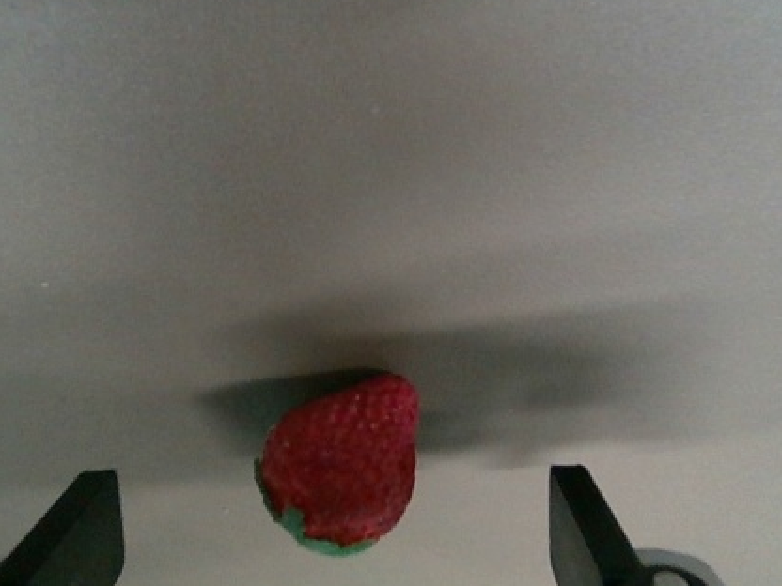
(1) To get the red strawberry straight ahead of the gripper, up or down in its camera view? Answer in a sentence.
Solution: The gripper, to aim squarely at the red strawberry, must move in the image up.
